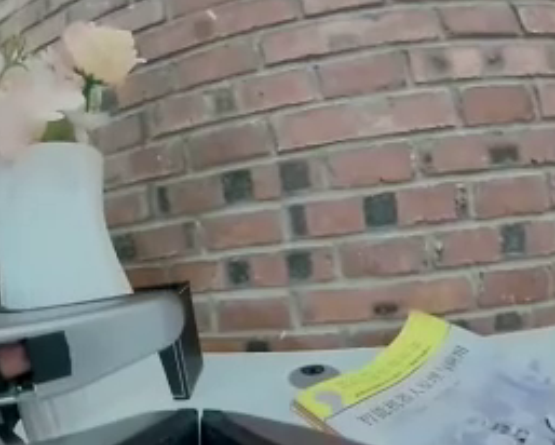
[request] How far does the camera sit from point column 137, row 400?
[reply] 14.1cm
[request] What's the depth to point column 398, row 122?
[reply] 40.8cm
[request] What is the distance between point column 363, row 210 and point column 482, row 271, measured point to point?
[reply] 17.6cm
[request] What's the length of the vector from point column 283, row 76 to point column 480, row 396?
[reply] 40.8cm
